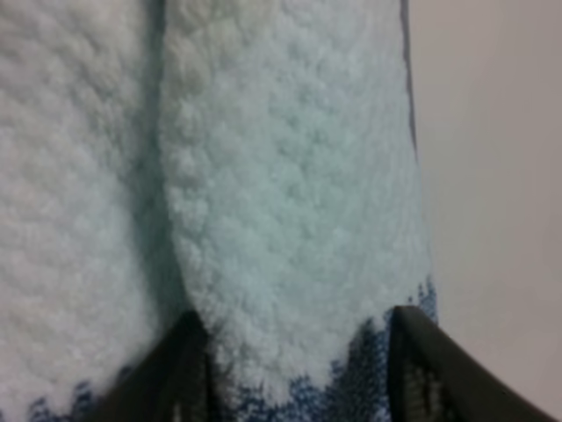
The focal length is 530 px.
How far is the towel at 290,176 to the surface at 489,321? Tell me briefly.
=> My estimate is 14.5 cm.
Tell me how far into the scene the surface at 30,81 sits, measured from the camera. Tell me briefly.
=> Around 10.7 cm.
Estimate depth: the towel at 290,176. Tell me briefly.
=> I'd say 11.0 cm.
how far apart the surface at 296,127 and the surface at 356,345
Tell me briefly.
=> Just about 4.8 cm.
